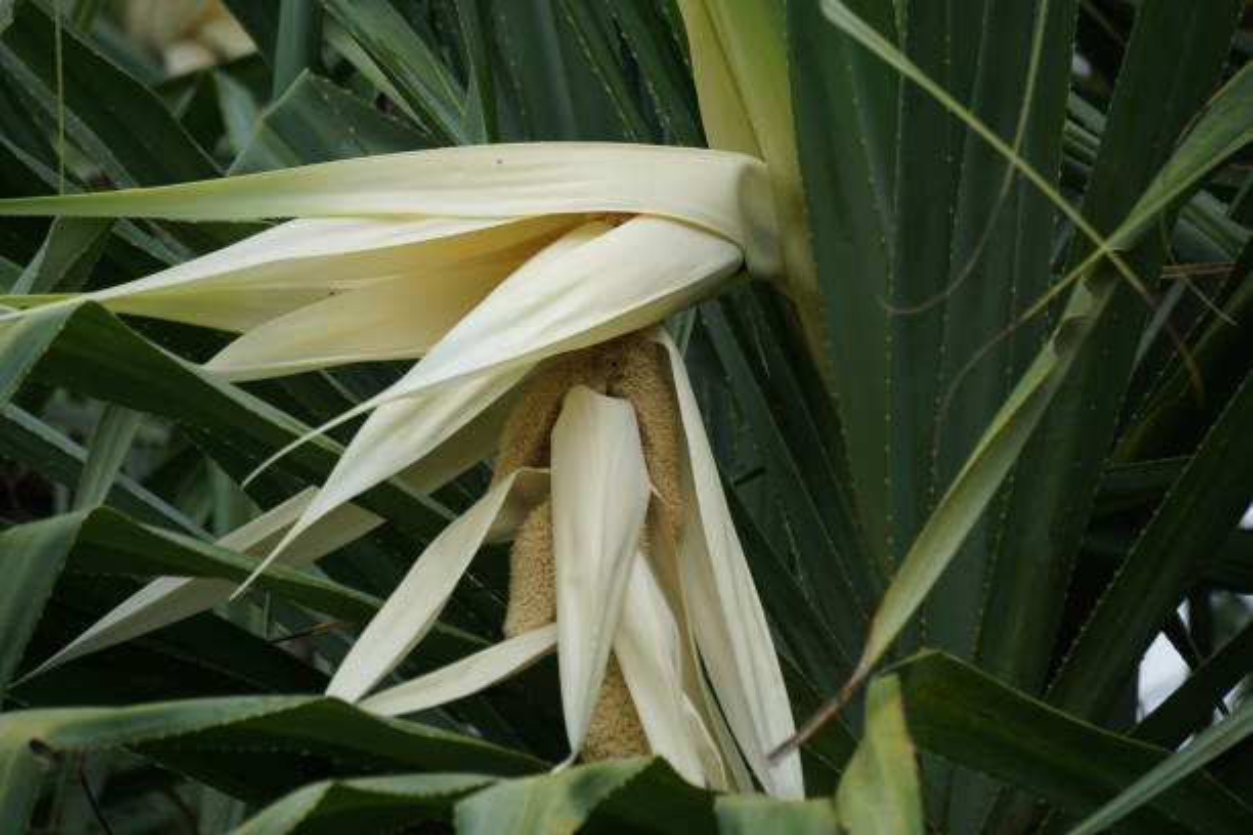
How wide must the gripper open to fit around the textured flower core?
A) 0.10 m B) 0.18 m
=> A
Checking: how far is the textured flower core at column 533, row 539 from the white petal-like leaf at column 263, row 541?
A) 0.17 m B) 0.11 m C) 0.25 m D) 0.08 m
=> A
